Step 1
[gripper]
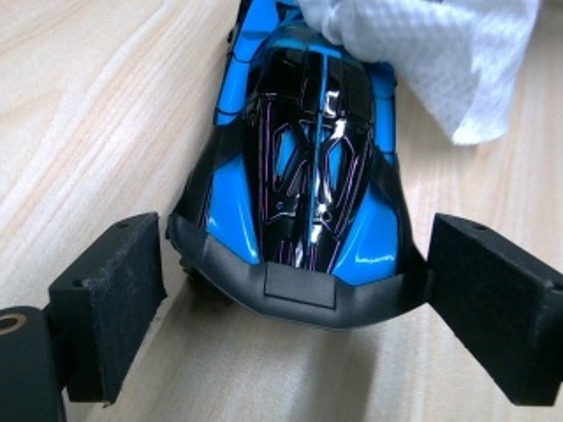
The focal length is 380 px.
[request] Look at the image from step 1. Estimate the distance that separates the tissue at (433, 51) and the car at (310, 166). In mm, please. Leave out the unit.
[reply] 68
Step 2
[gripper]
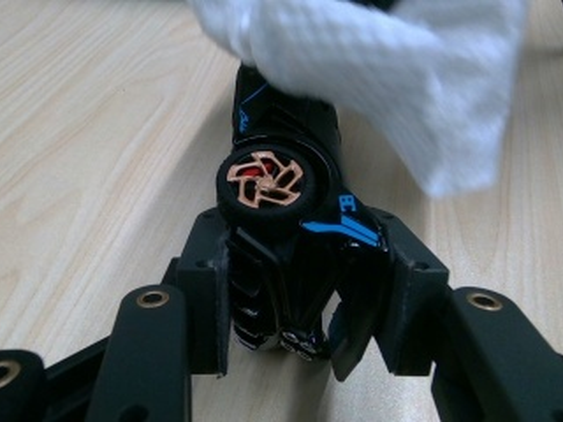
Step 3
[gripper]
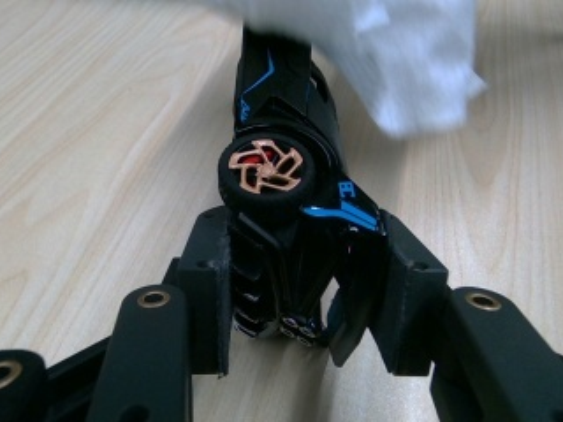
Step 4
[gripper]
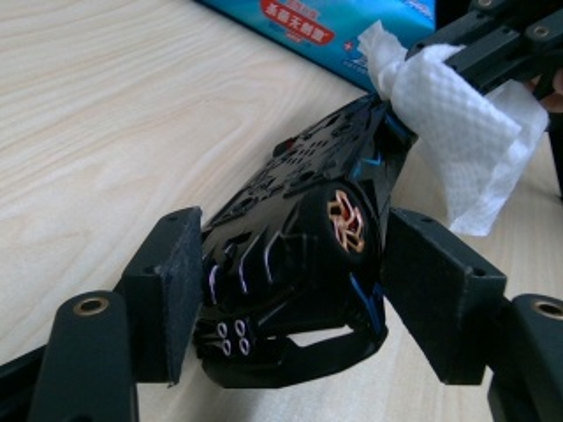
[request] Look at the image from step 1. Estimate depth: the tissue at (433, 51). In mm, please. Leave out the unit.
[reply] 127
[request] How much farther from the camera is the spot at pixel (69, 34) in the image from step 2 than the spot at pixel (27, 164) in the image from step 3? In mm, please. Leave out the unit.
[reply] 68
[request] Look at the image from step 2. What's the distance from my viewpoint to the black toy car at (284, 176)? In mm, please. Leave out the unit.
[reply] 89
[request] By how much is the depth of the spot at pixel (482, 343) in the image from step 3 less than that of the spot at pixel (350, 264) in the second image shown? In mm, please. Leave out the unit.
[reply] 26
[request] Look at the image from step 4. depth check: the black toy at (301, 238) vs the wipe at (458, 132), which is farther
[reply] wipe
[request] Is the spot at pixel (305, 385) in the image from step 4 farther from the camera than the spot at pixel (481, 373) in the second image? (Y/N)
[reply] Y
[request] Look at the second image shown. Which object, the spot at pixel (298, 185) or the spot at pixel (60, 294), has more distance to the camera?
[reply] spot at pixel (60, 294)
